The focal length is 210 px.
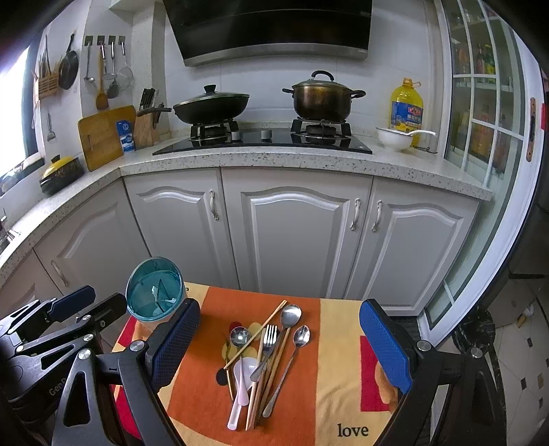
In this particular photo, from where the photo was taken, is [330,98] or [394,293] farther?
[394,293]

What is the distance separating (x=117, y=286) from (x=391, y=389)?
964mm

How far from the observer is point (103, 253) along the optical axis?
1.979 feet

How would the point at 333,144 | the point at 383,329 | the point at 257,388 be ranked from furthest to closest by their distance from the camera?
the point at 333,144 > the point at 257,388 > the point at 383,329

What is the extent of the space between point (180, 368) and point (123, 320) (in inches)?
24.79

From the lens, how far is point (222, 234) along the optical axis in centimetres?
73.9

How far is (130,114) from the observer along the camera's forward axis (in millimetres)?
796

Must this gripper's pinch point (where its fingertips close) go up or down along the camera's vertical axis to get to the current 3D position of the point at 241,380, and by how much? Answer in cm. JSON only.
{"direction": "down", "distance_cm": 19.7}

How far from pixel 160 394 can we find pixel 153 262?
25.6 centimetres

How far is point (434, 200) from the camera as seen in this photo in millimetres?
518

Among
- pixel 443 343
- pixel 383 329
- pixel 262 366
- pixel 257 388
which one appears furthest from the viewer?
pixel 443 343

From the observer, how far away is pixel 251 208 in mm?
656

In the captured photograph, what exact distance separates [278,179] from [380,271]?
0.50 meters

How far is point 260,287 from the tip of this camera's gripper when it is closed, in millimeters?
770

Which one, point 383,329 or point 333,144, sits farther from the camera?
point 333,144

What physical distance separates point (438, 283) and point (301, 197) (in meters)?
0.71

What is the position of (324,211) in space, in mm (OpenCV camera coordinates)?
(144, -95, 621)

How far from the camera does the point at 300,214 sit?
63.9 centimetres

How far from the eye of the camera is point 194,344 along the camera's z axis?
0.37 meters

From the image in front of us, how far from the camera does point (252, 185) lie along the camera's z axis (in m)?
0.61

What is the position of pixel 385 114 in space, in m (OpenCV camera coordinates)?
(0.547, -0.646, 0.813)

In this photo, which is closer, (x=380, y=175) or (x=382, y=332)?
(x=382, y=332)

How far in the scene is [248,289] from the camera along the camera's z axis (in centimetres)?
90.7

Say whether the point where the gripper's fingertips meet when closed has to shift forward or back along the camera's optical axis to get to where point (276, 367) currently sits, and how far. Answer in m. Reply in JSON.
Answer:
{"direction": "forward", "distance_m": 0.199}

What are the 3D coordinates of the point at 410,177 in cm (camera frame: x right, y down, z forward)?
(36.8, -18.2, 47.7)

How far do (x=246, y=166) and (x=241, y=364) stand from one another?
49.8cm

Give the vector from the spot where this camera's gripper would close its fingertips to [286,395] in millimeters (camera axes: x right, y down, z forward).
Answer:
(16, 219, 159)
